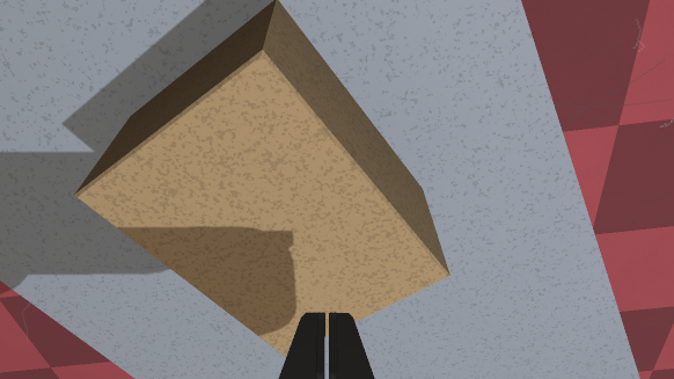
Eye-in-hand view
I need to know which is nearer the camera, the spot at pixel (45, 351) or the spot at pixel (31, 179).
the spot at pixel (31, 179)
Going by depth from the camera, is the spot at pixel (0, 242) the nearer one relative to the box at pixel (269, 187)? Answer yes or no.
no
Between the spot at pixel (110, 14) and the spot at pixel (511, 108), which is at greater depth?
the spot at pixel (511, 108)
Looking at this photo, what's the depth of the spot at pixel (145, 260) (cm)? No need to be exact. Say it as you would aloud.
twenty centimetres
Is the spot at pixel (204, 173) out past 17 centimetres from the camera? Answer yes or no.
no
Give me the direct distance from the box at pixel (269, 187) to the spot at pixel (511, 108). (Unit: cm) No need to be exact. Say it as you would aloud.
nine centimetres
Based on this photo, what's the distance between the spot at pixel (31, 179) and the spot at pixel (0, 242) (cm)? No need to be exact. Say it as you would aloud.
four centimetres
